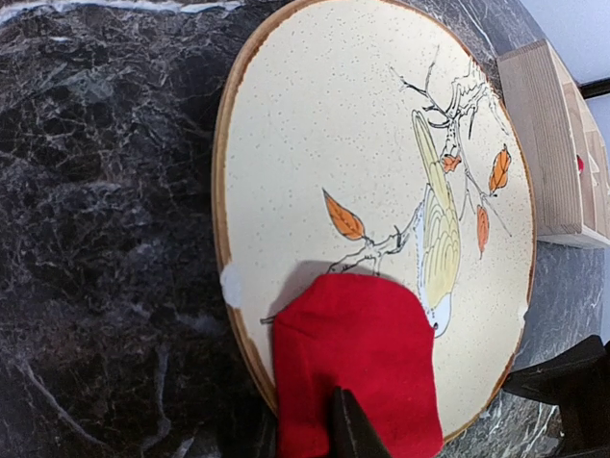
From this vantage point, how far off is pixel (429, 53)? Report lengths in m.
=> 0.140
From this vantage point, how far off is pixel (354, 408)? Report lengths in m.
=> 0.075
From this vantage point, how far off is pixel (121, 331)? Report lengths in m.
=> 0.082
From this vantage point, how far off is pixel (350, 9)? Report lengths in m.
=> 0.105
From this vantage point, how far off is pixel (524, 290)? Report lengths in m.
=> 0.170
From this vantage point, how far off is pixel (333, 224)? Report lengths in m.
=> 0.110
